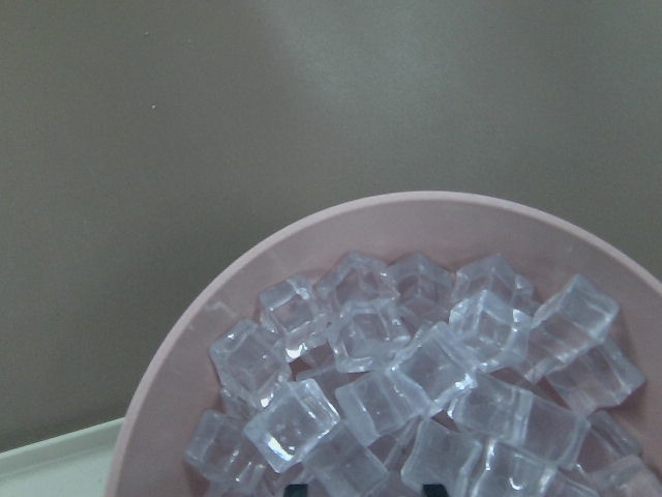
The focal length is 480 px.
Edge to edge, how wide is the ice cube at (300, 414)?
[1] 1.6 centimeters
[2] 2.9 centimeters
[2] 2.9 centimeters
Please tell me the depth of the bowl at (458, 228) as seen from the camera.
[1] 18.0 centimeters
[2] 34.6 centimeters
[1] 18.0 centimeters
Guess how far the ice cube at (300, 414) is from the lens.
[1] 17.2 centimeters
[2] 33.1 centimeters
[1] 17.2 centimeters
